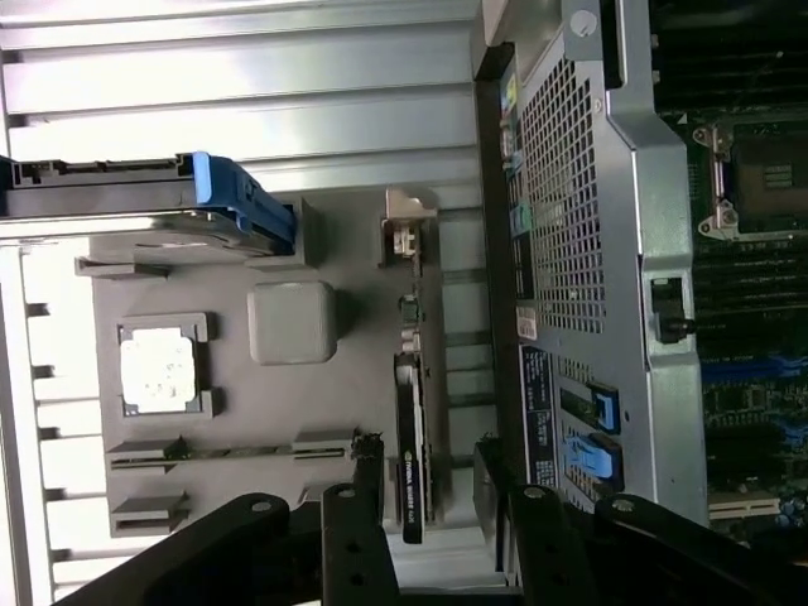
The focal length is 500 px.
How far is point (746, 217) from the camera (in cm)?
30.1
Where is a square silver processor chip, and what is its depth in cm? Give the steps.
Position in the image: (158, 365)
Edges: (156, 328), (160, 411)
Size in pixels = √((160 − 156)² + (411 − 328)²) = 83 px
Real size ≈ 5.0 cm
Depth = focal length × real size ÷ size in pixels = 500 × 5.0 ÷ 83 = 30.1 cm
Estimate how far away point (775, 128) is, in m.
0.30
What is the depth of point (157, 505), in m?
0.30
